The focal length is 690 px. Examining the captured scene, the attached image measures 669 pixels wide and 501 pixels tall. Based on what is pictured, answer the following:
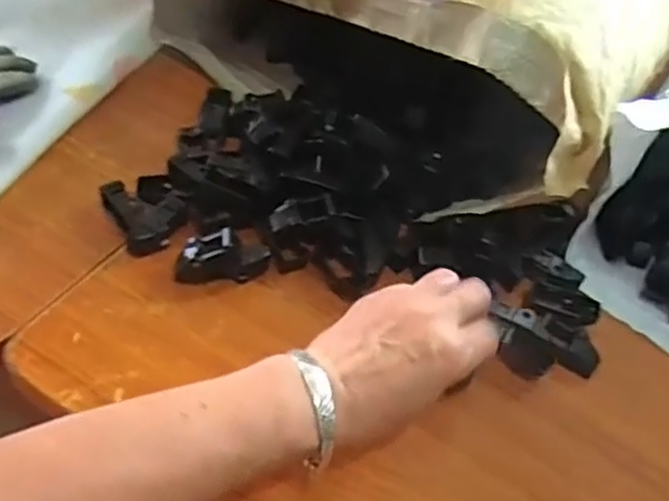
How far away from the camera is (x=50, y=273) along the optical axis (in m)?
0.48

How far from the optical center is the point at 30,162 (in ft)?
1.77

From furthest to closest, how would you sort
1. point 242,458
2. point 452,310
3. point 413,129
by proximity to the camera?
point 413,129 > point 452,310 > point 242,458

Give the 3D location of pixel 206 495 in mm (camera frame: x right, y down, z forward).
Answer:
(-62, 118, 332)

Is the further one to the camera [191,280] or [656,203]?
[656,203]

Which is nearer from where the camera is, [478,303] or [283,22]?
[478,303]

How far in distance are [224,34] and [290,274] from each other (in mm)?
280

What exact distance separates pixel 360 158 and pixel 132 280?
18.9 centimetres

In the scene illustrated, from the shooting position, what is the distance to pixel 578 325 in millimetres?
494

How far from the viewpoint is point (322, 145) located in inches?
21.16

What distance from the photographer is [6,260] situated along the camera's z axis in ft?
1.56

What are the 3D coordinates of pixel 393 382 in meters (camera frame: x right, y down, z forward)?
(0.032, 0.072, 0.378)

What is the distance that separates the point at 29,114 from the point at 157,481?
36.7 cm

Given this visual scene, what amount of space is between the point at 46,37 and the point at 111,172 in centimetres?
16.7

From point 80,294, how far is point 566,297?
0.35 metres

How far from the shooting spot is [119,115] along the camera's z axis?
588mm

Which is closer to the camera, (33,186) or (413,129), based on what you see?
(33,186)

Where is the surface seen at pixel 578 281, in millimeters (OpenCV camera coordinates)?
(185, 23, 523)

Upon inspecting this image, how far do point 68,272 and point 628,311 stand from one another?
414 mm

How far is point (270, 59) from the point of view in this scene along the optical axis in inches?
26.29

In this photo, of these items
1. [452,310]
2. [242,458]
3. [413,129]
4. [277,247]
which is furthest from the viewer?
[413,129]

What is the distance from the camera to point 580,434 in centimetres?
45.6

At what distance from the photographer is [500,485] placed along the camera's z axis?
0.43 metres
